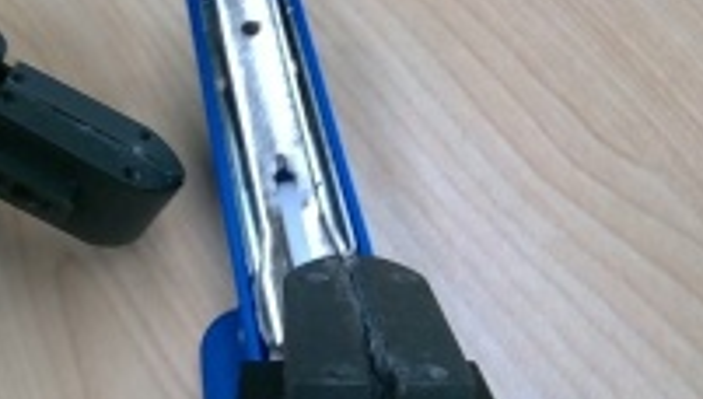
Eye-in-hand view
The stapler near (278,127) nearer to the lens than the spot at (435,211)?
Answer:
Yes
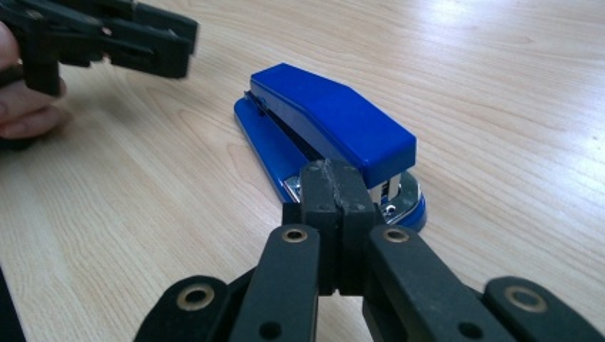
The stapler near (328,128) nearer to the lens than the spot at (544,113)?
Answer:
Yes
